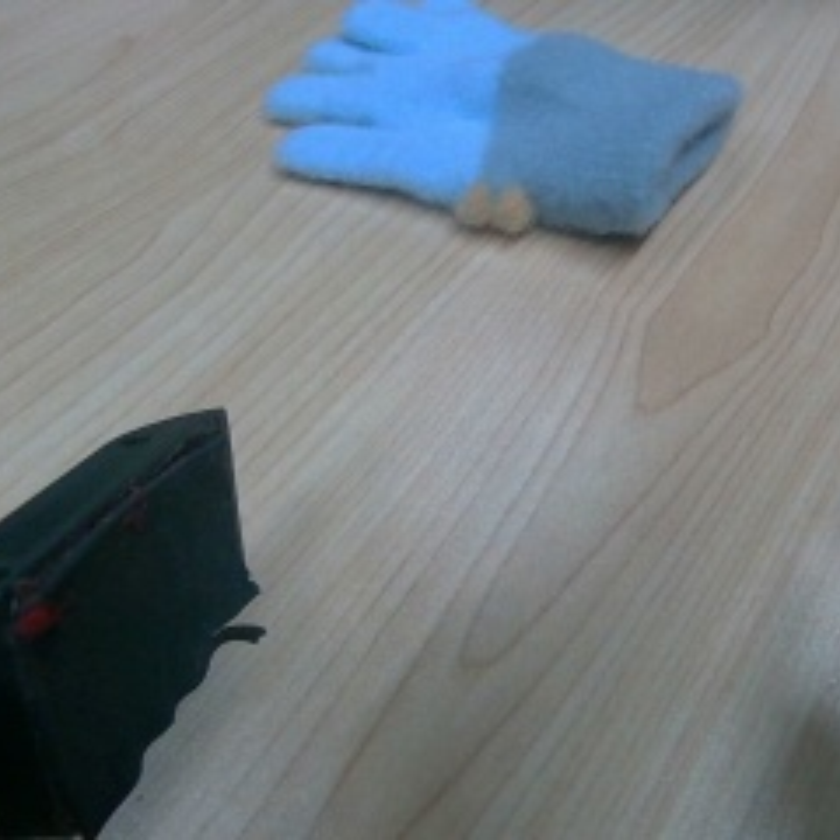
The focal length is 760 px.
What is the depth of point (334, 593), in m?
0.13
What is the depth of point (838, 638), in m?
0.12
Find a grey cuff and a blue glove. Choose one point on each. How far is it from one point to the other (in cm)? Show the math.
Grey cuff: at (610, 117), depth ≈ 17.9 cm
Blue glove: at (467, 113), depth ≈ 19.5 cm
Gap across the image ≈ 3.6 cm
Depth gap = 19.5 - 17.9 = 1.6 cm
Straight-line distance = √(gap across the image² + depth gap²) = √(3.6² + 1.6²) = 3.9 cm
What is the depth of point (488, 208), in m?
0.18
